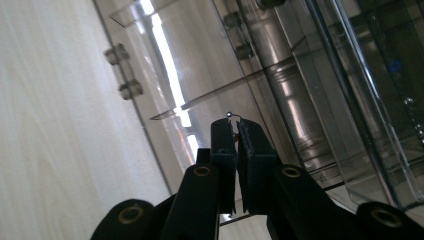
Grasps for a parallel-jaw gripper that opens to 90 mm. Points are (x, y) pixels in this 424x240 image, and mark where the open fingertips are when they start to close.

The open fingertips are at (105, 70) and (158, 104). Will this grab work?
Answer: Yes

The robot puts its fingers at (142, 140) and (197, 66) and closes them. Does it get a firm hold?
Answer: No

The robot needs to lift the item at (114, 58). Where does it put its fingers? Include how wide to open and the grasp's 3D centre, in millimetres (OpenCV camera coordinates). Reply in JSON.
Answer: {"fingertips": [[114, 89], [158, 70]], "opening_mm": 36, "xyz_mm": [-57, -30, 163]}

